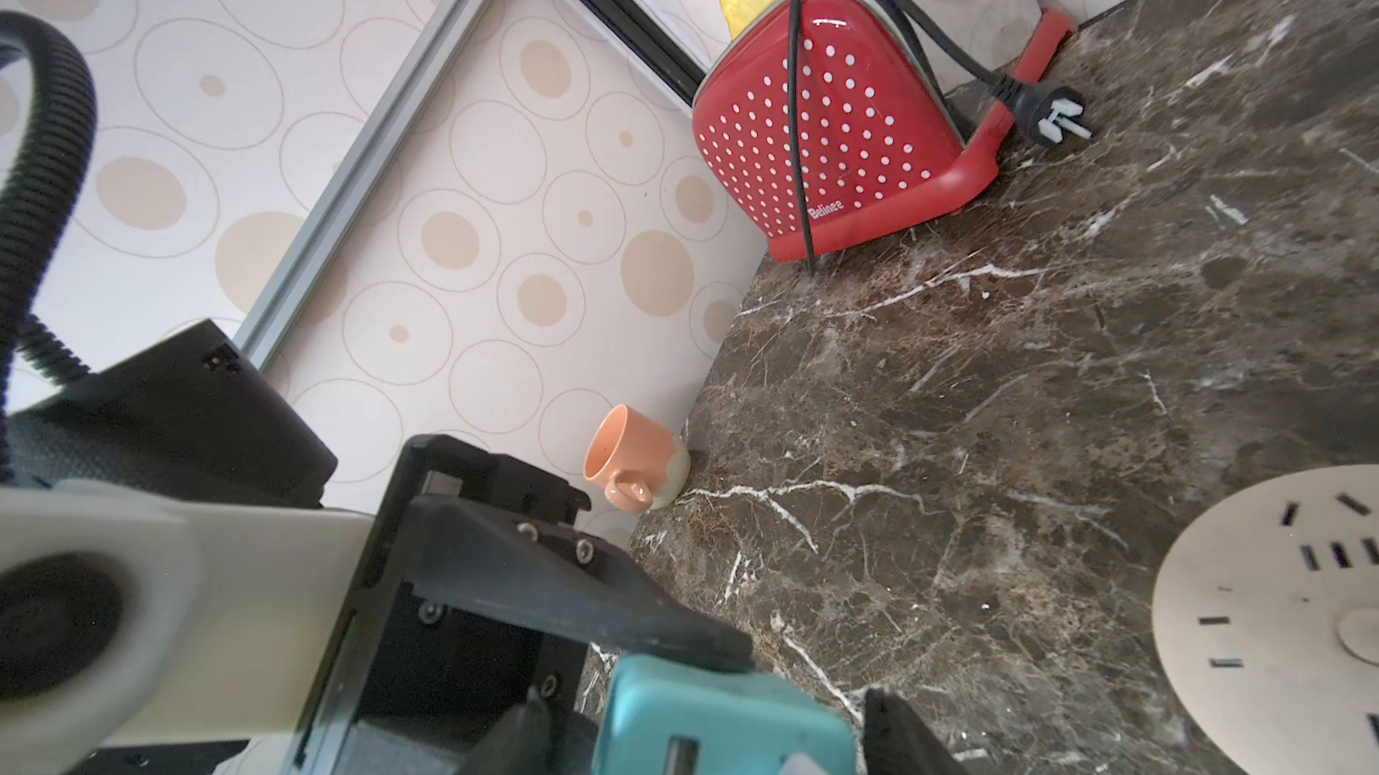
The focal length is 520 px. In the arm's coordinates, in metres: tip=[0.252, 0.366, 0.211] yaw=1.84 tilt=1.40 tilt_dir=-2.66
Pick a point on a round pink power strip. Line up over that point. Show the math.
Round pink power strip: pixel (1313, 654)
Going straight down, the gripper lands at: (710, 728)
Gap right in the picture ≈ 0.081 m
Gap up in the picture ≈ 0.038 m
Picture right, in the arm's axes = (cos(yaw), sin(yaw)) = (cos(1.84), sin(1.84)) = (-0.266, 0.964)
Picture up, in the arm's axes = (-sin(yaw), cos(yaw)) = (-0.964, -0.266)
Move = gap right · picture right + gap up · picture up = 0.081 · (-0.266, 0.964) + 0.038 · (-0.964, -0.266) = (-0.058, 0.068) m
Goal = tip + move = (0.252, 0.366) + (-0.058, 0.068) = (0.194, 0.434) m
Distance to move = √((-0.058)² + 0.068²) = 0.089 m
Lined up before moving (within 0.02 m)? 0.089 ≥ 0.02, so no
